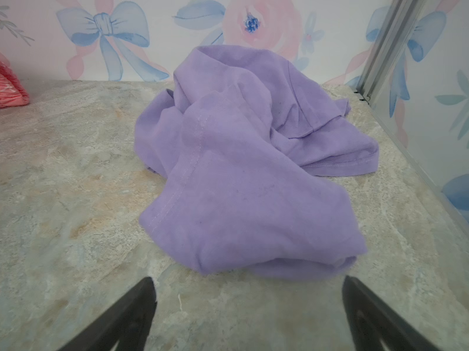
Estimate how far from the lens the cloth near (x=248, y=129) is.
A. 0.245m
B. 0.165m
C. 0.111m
B. 0.165m
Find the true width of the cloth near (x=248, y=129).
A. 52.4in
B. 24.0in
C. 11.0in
C. 11.0in
